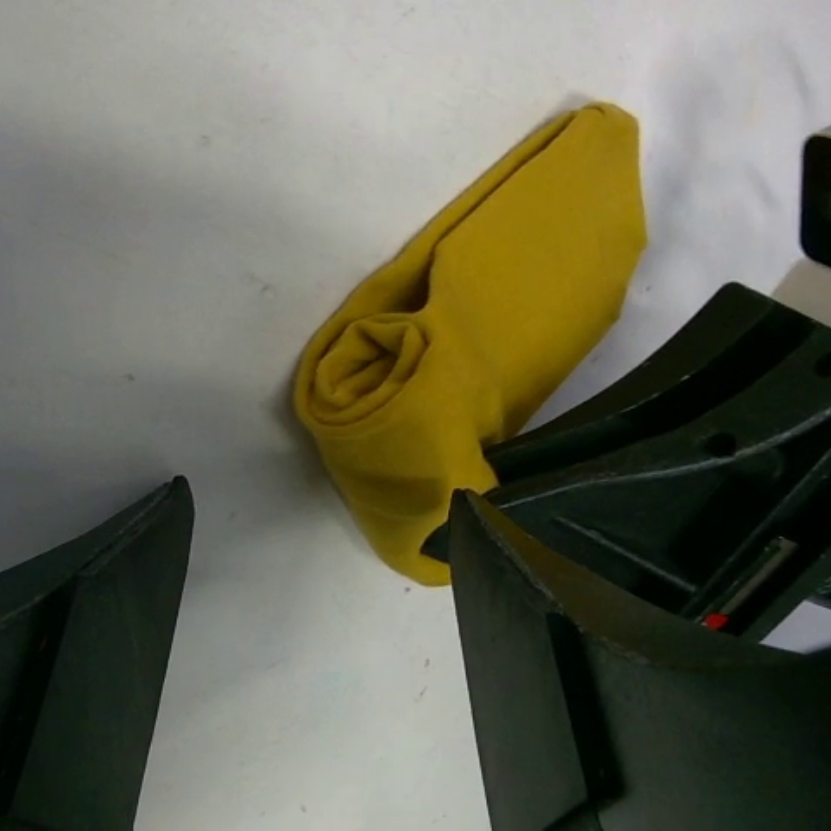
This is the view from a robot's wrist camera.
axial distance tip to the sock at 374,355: 0.035 metres
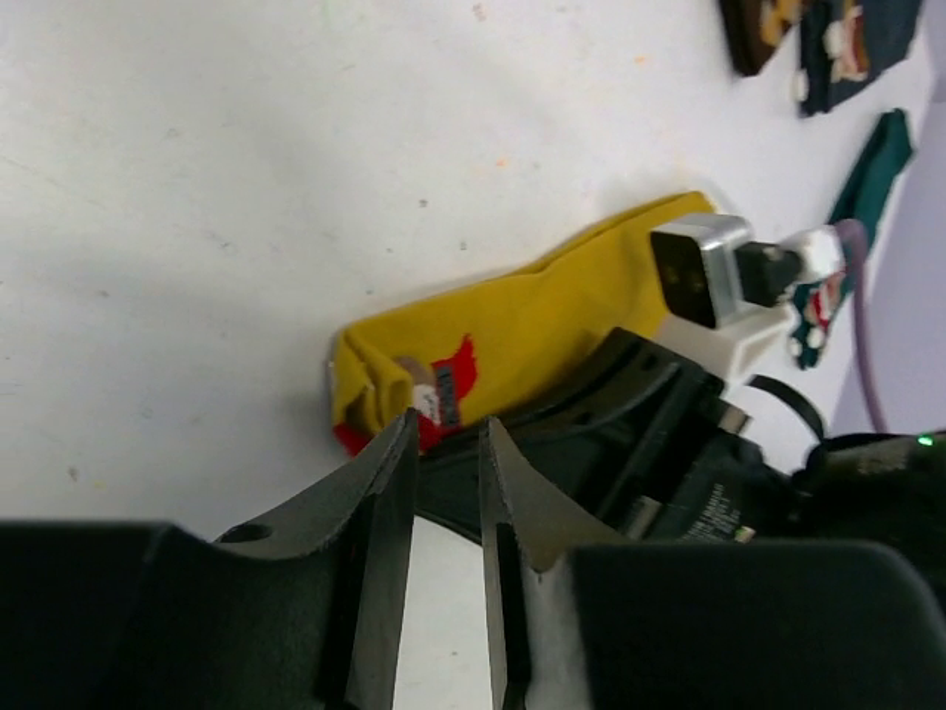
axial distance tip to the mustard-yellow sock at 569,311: 0.112 metres
